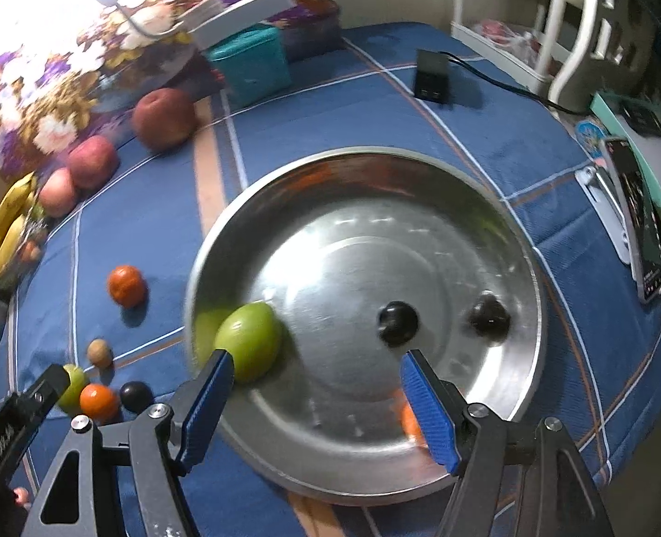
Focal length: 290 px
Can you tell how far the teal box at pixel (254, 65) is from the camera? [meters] 0.25 meters
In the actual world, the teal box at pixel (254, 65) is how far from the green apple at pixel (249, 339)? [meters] 0.28 meters
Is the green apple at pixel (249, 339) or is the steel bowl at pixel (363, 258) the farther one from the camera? the steel bowl
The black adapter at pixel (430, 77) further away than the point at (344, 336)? yep
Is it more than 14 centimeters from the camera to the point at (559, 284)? yep
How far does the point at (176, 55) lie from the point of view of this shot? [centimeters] 25 centimeters
